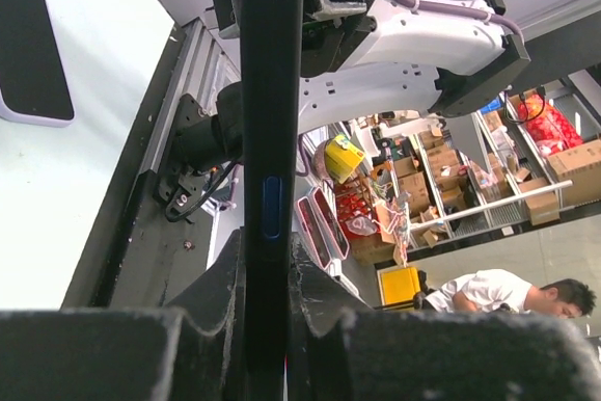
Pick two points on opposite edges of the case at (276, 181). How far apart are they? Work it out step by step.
Physical span ≈ 1.1 cm
Edges: (244, 180), (294, 182)
Span in pixels = √((294 − 244)² + (182 − 180)²) = 50 px
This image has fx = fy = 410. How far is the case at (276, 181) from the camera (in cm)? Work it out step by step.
Depth = focal length × physical span / span in pixels = 410 × 1.1 / 50 = 9.0 cm
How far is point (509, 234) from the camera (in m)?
4.39
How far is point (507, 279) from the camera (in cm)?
243.7
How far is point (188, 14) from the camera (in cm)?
73.5
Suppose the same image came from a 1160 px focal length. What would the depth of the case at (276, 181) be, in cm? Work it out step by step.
Depth = focal length × physical span / span in pixels = 1160 × 1.1 / 50 = 25.5 cm
